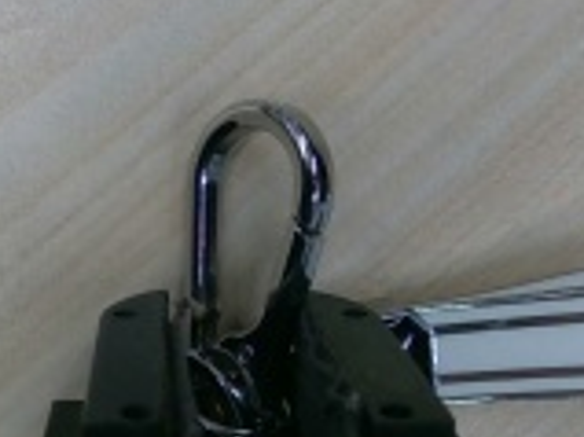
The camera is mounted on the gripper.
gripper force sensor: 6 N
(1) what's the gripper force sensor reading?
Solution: 6 newtons
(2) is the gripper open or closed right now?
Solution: partly open, around an object
(3) Let me know whether the spot at pixel 137,255 is farther from the camera than 0.065 m. Answer in JSON.
Solution: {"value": true}
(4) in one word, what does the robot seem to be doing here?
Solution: grasping
(5) Which is nearer to us in this shot, the chrome carabiner clip near 258,222 or the spot at pixel 413,372? Answer in JSON.
Solution: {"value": "spot at pixel 413,372"}
(6) How far does the spot at pixel 306,299 lie from the point of view of this shot (meters)? Round it. Answer in JSON.
Solution: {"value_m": 0.09}
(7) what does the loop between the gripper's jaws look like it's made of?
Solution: it looks like it's made of shiny, polished metal.
